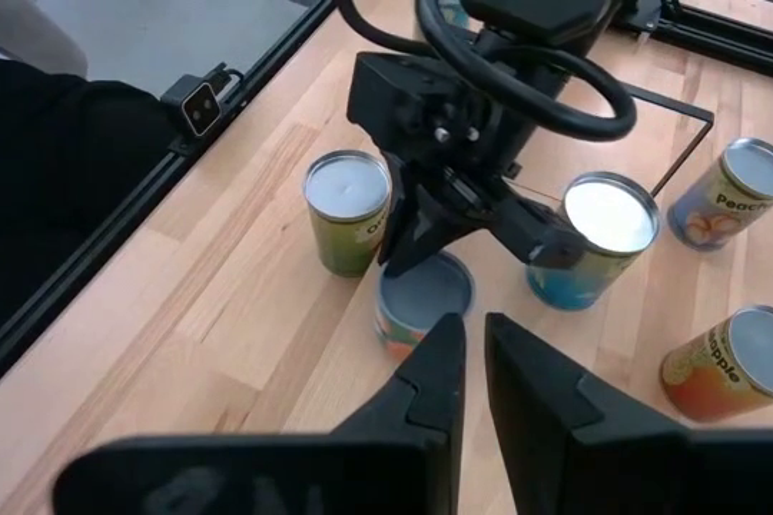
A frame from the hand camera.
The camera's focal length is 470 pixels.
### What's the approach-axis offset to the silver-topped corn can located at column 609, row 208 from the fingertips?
21.8 cm

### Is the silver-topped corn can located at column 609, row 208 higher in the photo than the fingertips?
yes

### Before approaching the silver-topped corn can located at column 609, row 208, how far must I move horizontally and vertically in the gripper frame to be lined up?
right: 11.2 cm and down: 2.6 cm

